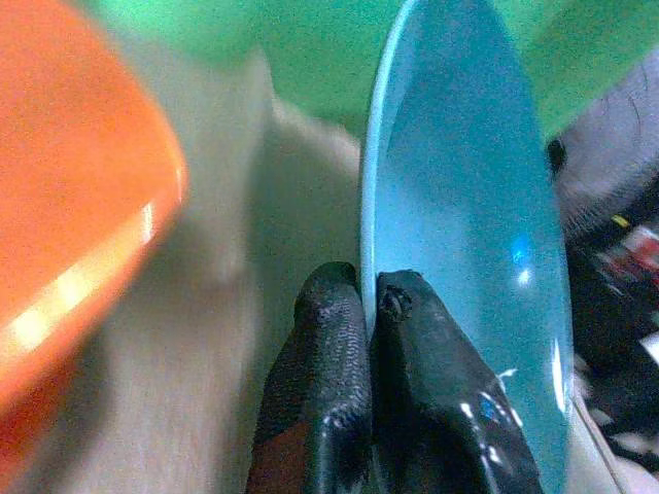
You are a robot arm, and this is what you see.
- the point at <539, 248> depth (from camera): 22.5 cm
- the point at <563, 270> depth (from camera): 22.9 cm
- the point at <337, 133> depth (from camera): 31.4 cm
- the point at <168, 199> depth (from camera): 11.5 cm
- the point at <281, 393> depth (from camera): 6.2 cm
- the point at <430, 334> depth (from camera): 6.8 cm
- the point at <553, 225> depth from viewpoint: 22.9 cm
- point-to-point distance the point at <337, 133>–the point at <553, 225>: 16.3 cm
